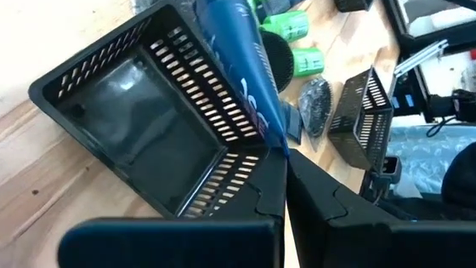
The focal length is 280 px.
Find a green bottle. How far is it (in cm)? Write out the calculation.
Location: (308, 55)
Opposite edges: (307, 49), (309, 75)
Size in pixels = √((309 - 307)² + (75 - 49)²) = 26 px
True size ≈ 3.6 cm
Depth = focal length × true size / size in pixels = 280 × 3.6 / 26 = 38.8 cm
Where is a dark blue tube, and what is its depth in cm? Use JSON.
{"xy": [224, 16], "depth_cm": 11.7}
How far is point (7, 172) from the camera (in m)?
0.16
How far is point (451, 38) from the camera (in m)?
0.71
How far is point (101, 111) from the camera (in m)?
0.20
